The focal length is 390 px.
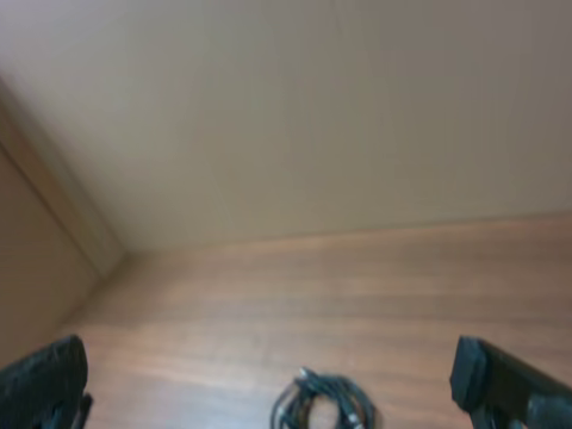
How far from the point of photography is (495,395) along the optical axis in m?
0.081

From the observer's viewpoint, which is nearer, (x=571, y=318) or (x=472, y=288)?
(x=571, y=318)

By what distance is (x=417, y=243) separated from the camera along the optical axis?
0.693 meters

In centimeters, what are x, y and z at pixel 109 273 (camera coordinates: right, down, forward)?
(-50.1, 16.7, 107.8)

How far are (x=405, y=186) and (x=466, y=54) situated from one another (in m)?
0.243

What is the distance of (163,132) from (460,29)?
597 mm

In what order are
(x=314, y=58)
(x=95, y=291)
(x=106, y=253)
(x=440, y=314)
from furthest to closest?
(x=106, y=253) > (x=95, y=291) > (x=314, y=58) > (x=440, y=314)

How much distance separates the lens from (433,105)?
0.610 meters

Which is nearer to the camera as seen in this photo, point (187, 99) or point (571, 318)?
point (571, 318)

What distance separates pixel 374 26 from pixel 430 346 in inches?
18.11

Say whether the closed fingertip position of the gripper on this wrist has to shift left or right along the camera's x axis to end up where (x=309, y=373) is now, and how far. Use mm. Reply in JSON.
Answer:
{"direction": "right", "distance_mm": 36}

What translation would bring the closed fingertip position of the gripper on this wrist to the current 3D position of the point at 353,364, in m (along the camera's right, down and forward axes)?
(0.097, 0.175, 0.449)

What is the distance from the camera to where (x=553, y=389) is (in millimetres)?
68

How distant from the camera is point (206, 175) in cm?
87.3

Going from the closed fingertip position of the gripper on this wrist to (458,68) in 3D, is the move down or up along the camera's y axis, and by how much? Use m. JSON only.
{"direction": "up", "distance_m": 0.247}

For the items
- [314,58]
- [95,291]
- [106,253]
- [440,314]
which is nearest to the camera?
[440,314]

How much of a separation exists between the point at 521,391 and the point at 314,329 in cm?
56.9

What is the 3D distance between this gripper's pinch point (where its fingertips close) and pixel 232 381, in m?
0.556

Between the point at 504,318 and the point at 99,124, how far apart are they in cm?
88.8

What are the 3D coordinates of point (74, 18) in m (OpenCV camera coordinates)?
(-0.412, -0.382, 0.735)

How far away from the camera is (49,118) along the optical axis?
93.5 centimetres

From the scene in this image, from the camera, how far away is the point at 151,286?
926 mm

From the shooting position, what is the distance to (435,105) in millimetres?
608

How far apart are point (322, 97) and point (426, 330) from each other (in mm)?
405

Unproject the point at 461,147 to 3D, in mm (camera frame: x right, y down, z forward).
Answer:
(286, -110, 634)

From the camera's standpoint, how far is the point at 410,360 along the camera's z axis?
0.516 m

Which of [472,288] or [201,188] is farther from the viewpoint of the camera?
[201,188]
